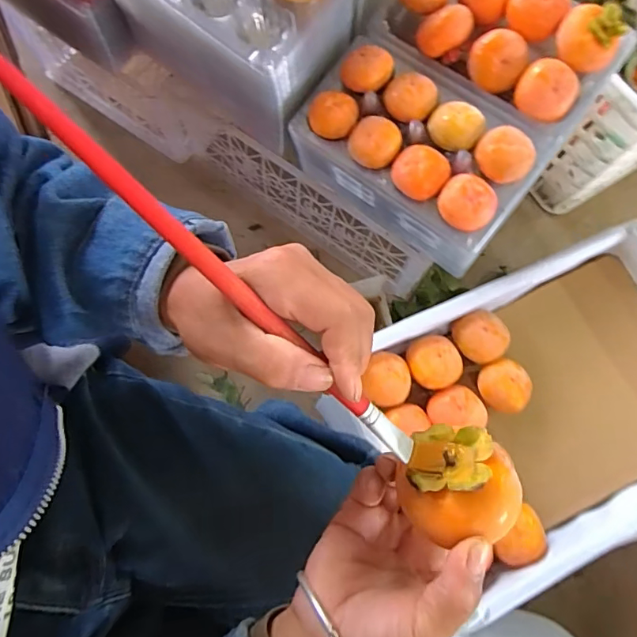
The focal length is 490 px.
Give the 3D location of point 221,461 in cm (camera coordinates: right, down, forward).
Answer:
(-7.3, 10.6, 37.7)

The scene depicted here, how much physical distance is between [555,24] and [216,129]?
1.505 feet

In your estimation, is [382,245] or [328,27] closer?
[328,27]

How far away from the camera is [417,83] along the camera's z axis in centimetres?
51.5

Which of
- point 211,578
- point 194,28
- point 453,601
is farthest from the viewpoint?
point 194,28

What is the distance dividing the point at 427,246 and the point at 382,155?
12.7 centimetres

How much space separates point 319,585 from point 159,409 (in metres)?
0.203

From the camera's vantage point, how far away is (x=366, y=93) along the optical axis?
52.3 cm

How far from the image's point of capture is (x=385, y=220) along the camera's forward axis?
608mm

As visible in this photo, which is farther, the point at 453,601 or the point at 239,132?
the point at 239,132

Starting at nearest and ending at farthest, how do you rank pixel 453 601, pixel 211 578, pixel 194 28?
pixel 453 601, pixel 211 578, pixel 194 28

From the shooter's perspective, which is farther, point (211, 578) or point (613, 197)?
point (613, 197)

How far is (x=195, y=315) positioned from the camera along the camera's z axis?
243 millimetres

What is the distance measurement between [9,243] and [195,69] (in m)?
0.431

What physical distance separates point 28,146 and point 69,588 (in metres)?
0.297

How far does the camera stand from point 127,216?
0.931ft

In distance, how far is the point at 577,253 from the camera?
0.564 m

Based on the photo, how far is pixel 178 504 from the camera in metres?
0.361

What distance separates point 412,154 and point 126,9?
0.388 m

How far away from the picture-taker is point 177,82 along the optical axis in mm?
676

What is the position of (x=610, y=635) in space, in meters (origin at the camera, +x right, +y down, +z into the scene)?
(0.384, 0.415, 0.668)

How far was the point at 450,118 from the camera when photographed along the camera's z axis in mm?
503

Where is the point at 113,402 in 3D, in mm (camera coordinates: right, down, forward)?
(-175, 71, 427)
